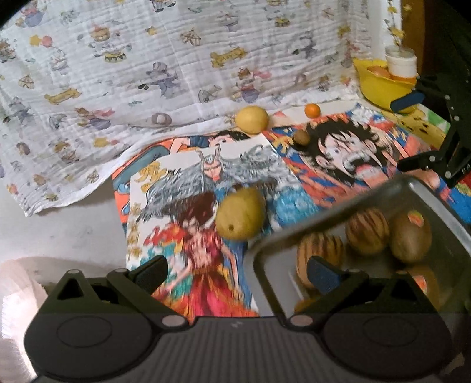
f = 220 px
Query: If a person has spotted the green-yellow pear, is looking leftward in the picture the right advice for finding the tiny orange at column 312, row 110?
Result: no
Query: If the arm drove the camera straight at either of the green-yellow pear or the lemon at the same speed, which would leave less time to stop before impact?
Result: the green-yellow pear
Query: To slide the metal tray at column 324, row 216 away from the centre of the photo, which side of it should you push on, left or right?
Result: left
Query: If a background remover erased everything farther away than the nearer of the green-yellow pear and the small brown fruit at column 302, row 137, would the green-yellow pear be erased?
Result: no
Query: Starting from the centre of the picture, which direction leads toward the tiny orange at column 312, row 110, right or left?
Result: right
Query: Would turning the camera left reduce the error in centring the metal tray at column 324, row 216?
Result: no
